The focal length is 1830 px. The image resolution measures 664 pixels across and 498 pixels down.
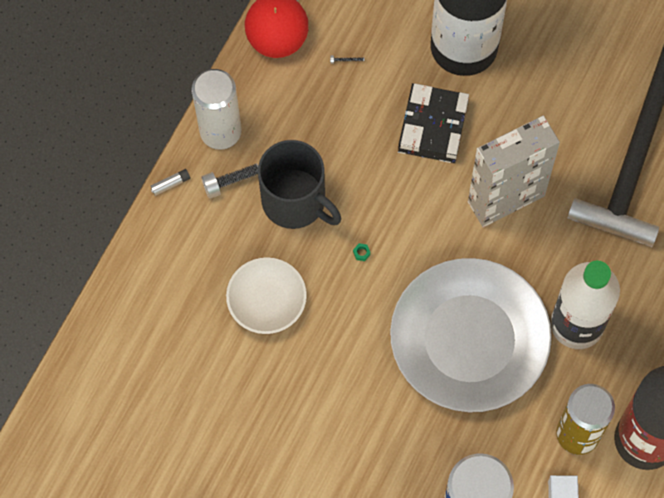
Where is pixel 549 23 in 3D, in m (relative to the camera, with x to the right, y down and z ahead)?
(0.282, -0.292, 2.372)

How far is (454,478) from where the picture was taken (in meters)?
2.060

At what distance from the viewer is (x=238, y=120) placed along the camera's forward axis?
7.464 feet

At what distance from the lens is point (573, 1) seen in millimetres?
2383

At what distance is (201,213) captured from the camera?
228.7cm

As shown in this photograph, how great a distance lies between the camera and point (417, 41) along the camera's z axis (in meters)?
2.365

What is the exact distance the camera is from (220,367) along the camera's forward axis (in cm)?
222.0

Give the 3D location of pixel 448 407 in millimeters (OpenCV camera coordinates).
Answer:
(139, 189, 2179)

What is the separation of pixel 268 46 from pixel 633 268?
0.534 meters

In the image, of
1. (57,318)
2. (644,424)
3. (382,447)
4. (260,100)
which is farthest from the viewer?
(57,318)

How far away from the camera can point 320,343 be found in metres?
2.229

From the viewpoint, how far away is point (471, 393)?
2.196 m

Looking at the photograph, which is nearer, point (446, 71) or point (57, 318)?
point (446, 71)

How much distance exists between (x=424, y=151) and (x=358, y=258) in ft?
0.530

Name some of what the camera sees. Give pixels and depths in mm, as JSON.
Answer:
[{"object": "can", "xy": [217, 109], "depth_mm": 2195}, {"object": "bolt", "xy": [226, 179], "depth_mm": 2281}]

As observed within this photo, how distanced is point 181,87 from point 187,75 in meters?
0.025

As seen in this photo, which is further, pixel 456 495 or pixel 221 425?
pixel 221 425

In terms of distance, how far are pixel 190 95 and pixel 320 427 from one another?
40.21 inches
